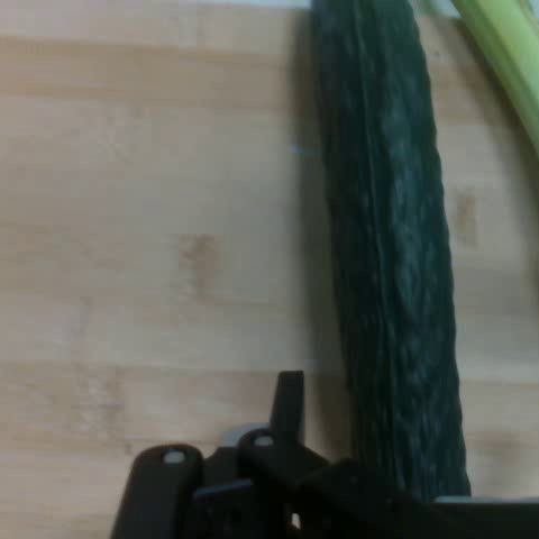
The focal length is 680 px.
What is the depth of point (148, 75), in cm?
25.4
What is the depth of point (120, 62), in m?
0.255
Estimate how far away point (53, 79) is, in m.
0.252
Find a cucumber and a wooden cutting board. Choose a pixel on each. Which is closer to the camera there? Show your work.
Cucumber: pixel (389, 224), depth ≈ 21.1 cm
Wooden cutting board: pixel (156, 272), depth ≈ 23.9 cm
Depths: 21.1 < 23.9
Answer: cucumber
